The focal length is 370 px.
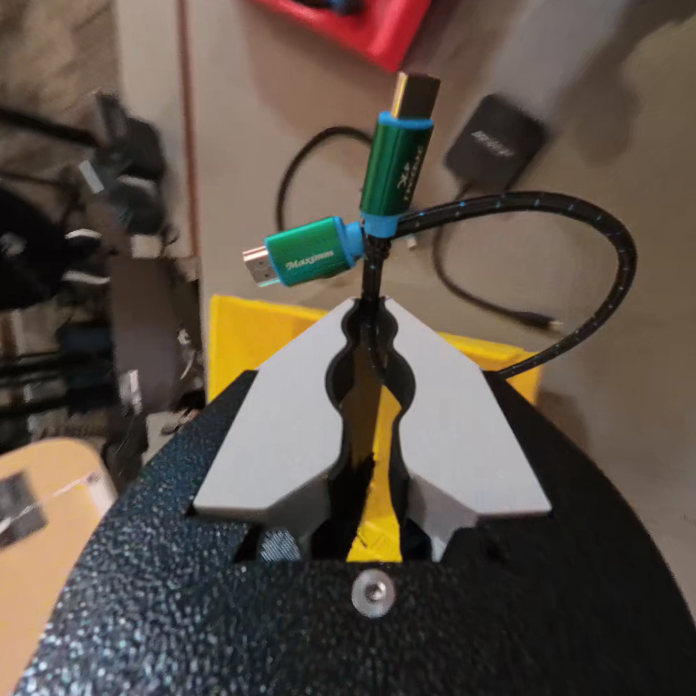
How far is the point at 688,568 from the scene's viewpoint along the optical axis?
25.9 centimetres

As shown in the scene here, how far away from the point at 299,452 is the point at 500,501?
0.039 metres

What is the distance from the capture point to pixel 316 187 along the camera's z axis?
0.398 meters

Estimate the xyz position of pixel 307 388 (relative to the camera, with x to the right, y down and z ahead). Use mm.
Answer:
(-10, 10, 91)

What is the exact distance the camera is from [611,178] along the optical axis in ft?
0.815

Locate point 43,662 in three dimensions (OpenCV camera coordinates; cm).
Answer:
(-3.8, 4.0, 5.0)

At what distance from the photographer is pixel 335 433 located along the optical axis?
0.079 m

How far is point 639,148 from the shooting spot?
0.776 feet

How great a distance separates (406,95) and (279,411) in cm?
8.4

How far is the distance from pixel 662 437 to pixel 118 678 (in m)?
0.332

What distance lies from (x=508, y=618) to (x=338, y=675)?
0.073 feet

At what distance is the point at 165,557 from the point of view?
2.35 inches

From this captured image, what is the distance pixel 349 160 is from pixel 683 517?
0.413m

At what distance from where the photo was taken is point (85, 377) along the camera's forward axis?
189.8 centimetres

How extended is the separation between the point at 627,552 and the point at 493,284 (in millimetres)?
278

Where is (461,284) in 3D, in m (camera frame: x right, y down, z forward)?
(0.103, -0.059, 0.323)

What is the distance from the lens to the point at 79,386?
6.265 ft

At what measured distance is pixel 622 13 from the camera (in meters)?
0.231
